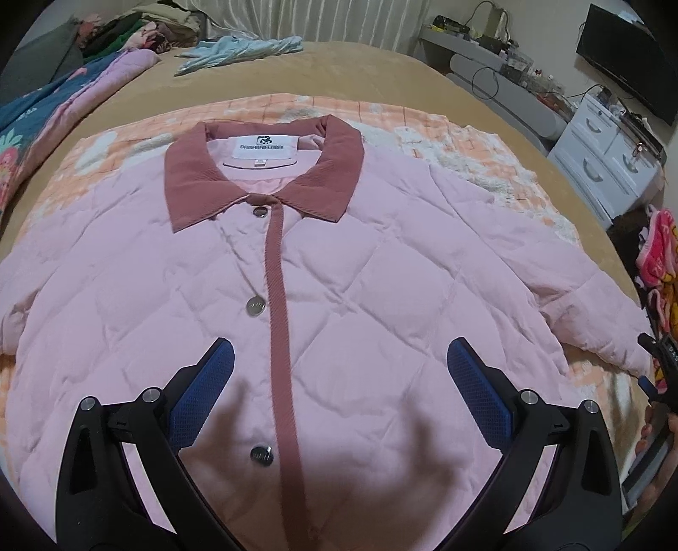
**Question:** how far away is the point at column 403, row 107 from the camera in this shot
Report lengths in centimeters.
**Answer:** 40.9

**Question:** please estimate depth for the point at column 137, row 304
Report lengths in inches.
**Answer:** 6.1

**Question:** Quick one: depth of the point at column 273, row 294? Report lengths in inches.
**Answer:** 7.1

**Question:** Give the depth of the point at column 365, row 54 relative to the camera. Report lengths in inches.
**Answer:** 34.1

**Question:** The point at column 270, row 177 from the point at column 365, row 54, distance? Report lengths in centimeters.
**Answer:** 107.5

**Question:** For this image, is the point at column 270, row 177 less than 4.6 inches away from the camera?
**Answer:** No

